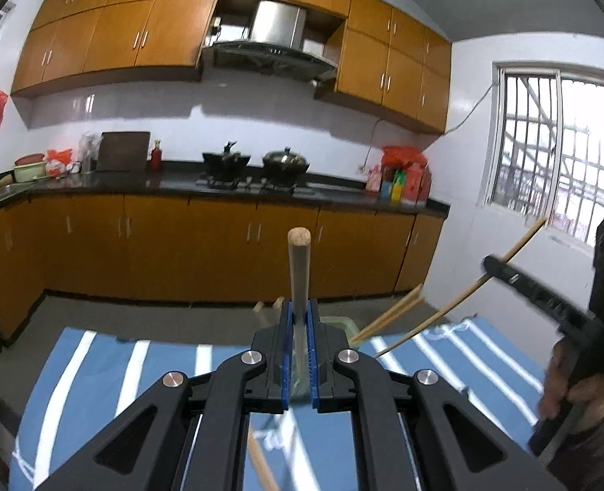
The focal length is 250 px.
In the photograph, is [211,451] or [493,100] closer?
[211,451]

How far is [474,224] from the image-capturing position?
1.63m

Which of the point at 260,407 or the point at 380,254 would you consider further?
the point at 380,254

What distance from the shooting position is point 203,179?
149.8 cm

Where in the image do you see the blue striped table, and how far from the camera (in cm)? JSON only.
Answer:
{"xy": [107, 370], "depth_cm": 31.3}

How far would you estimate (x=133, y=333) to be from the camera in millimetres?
1127

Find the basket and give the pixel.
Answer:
(341, 324)

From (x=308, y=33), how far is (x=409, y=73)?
2.821 feet

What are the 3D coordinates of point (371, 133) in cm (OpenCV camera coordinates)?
(60.5, -97.8, 201.8)

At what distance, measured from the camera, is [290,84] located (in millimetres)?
1663

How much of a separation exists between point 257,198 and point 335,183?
919mm

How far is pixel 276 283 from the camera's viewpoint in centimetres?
161.2

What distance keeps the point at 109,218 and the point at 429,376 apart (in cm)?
151.2

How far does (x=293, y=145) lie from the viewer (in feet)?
6.09

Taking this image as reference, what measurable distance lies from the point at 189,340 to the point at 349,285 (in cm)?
114.7

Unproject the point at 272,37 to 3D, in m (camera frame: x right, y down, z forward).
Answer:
(-0.184, -1.334, 1.225)

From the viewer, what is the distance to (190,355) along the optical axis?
0.42 metres

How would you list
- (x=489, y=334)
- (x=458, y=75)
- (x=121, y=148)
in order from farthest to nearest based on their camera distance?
(x=458, y=75) > (x=121, y=148) > (x=489, y=334)

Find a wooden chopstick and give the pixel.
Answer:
(298, 271)

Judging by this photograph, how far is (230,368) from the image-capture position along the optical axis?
0.07m
